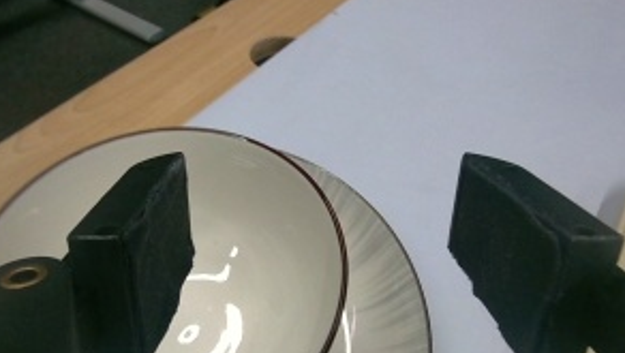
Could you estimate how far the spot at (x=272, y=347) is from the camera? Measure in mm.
188 mm.
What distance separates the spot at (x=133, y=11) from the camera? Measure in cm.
154.5 cm.
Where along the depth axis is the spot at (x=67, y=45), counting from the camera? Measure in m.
1.424 m.
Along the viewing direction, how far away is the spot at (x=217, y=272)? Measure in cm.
20.3 cm.
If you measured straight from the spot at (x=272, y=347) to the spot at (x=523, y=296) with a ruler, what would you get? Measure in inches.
5.1 in.
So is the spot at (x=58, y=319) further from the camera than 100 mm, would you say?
Nope.
